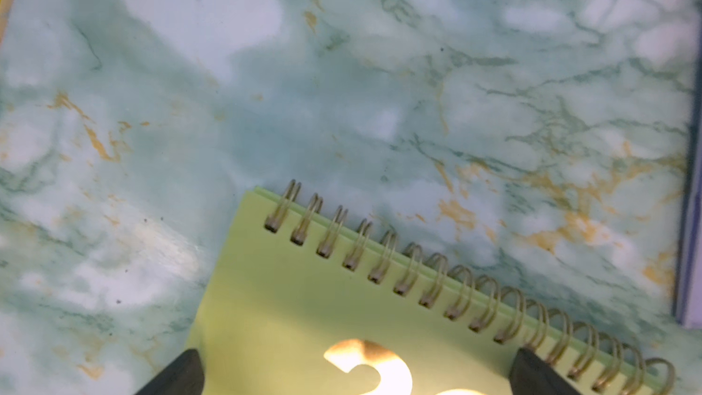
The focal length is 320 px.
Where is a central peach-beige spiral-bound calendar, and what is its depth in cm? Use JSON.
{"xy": [358, 344], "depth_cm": 10.1}
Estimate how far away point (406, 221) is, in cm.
10.7
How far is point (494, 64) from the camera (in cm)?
9.9
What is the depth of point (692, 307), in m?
0.105
